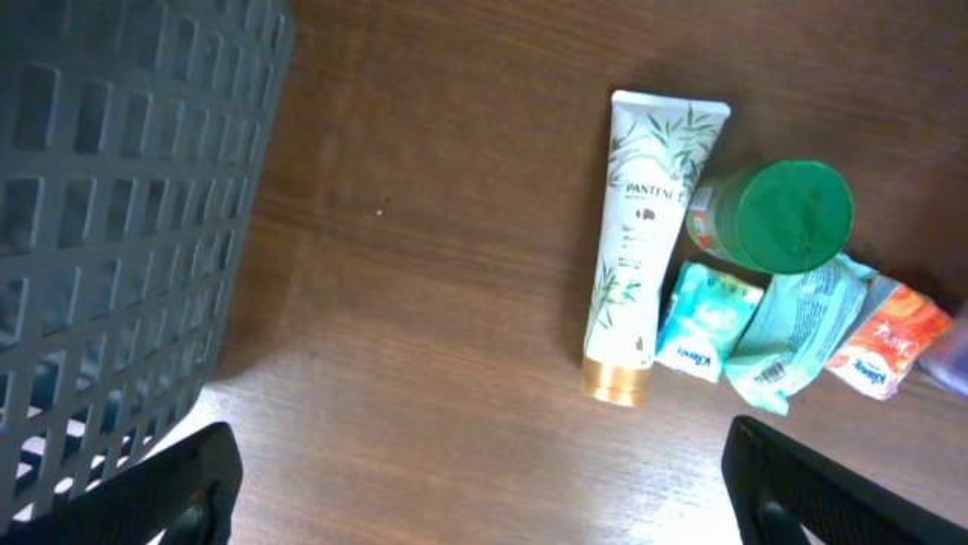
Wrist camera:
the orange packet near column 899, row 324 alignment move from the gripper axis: right by 263mm, down by 93mm
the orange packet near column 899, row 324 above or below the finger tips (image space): above
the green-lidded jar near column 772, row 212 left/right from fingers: right by 161mm
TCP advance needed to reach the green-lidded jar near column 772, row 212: 191mm
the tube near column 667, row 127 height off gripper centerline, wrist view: up by 16mm
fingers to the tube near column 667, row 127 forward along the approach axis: 266mm
